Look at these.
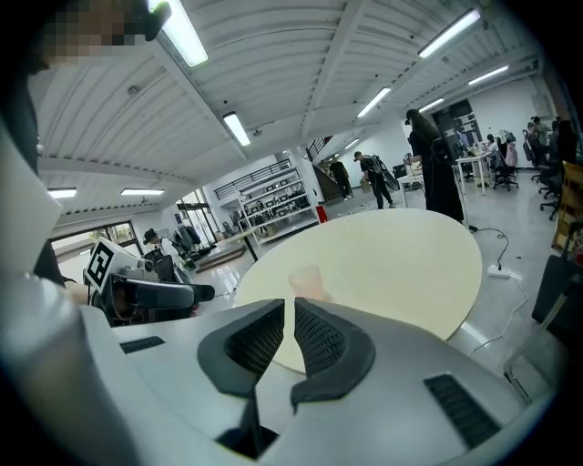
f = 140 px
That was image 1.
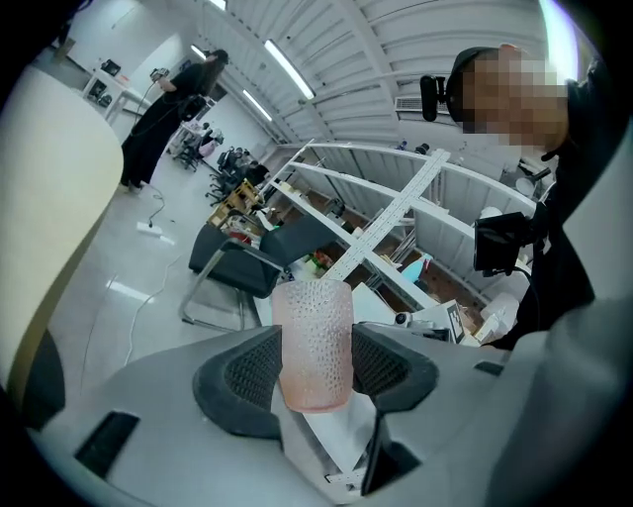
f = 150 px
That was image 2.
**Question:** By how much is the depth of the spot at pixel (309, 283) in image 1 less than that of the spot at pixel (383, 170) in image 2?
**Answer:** 1.12 m

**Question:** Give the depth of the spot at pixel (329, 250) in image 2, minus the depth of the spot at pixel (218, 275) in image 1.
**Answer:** -1.49 m

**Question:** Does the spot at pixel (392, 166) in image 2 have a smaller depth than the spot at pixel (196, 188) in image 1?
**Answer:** Yes

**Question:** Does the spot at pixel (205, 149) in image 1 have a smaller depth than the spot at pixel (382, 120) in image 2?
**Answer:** No

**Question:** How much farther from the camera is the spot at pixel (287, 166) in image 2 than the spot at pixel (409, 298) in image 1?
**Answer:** 1.95 m

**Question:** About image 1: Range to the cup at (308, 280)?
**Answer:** ~0.28 m

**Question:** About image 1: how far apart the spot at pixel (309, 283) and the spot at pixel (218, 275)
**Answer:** ~3.60 m

